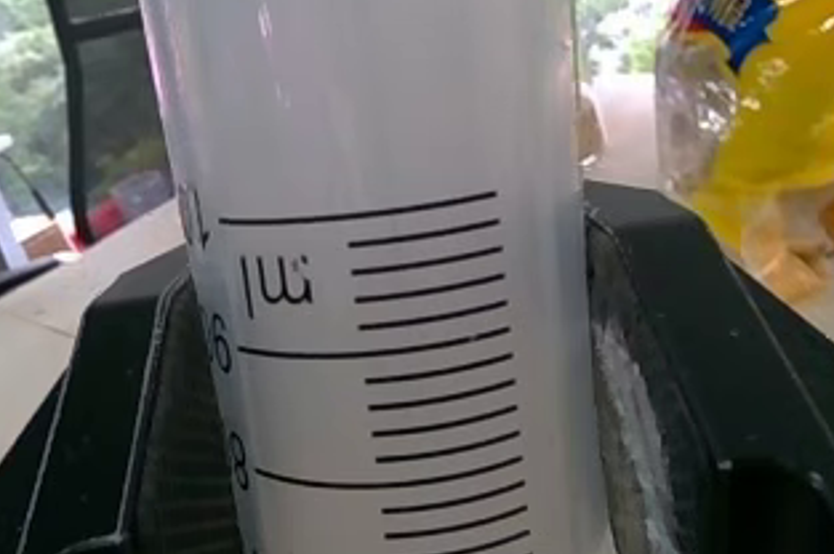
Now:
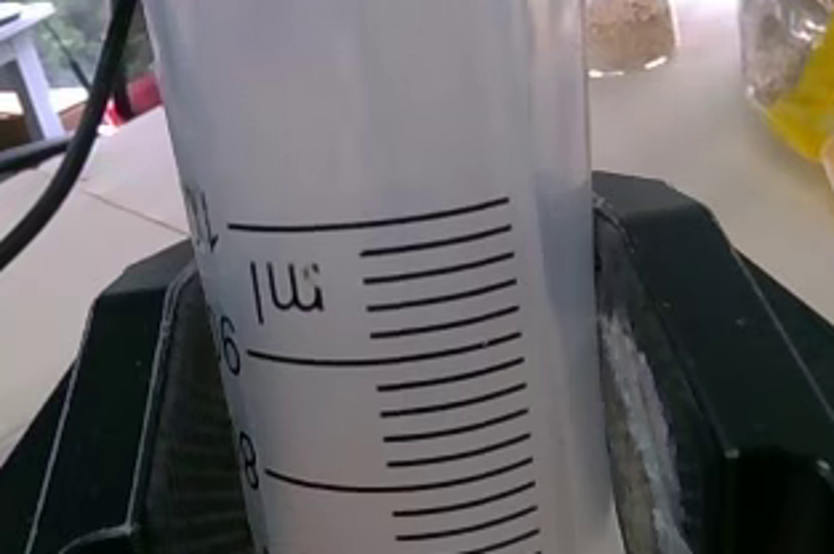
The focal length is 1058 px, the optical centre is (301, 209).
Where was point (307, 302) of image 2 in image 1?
moved
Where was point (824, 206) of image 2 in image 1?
hidden
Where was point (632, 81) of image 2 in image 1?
hidden
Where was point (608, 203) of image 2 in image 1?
on the gripper
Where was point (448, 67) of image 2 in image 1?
moved
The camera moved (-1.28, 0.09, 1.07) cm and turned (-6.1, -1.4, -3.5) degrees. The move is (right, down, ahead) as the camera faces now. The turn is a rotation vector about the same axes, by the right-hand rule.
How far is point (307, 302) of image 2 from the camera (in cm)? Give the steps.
Match in image 1: it moved, so can't triangulate
Depth by eye: about 7.8 cm
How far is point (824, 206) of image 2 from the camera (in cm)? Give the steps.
Match in image 1: hidden, so can't triangulate
Depth by eye: about 39.0 cm
